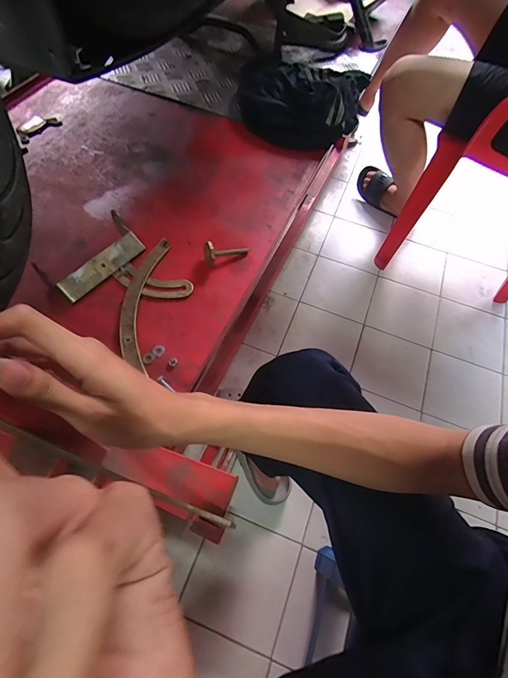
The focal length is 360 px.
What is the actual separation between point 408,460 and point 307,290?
0.851 meters

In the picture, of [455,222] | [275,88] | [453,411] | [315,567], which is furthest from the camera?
[455,222]

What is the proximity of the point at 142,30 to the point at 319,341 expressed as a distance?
0.794m

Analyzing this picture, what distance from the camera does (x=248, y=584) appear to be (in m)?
0.748

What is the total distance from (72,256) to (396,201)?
1.090 meters

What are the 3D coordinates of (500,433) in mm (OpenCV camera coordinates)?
(194, 74, 285)

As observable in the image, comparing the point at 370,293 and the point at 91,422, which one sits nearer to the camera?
the point at 91,422

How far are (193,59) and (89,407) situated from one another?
91.0 cm

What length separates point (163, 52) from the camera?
2.743 ft

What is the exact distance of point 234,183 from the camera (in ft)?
2.013

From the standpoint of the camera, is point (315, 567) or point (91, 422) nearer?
point (91, 422)

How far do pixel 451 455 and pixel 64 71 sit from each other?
539 mm

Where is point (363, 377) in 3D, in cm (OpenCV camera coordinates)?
(29.7, 10.6, 98.3)

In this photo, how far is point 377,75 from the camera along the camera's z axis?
4.594 ft

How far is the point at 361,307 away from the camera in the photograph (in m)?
1.104

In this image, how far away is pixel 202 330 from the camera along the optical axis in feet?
1.499

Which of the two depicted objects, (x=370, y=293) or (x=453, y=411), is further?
(x=370, y=293)

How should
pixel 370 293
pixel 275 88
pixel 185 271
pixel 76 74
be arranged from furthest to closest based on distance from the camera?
pixel 370 293
pixel 275 88
pixel 185 271
pixel 76 74

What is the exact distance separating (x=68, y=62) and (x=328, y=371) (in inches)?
16.52

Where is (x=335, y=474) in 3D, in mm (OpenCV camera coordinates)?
(72, 120, 321)

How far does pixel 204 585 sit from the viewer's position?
0.735 meters

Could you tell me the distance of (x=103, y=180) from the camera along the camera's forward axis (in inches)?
23.50

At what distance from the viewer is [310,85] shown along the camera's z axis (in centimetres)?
65.8
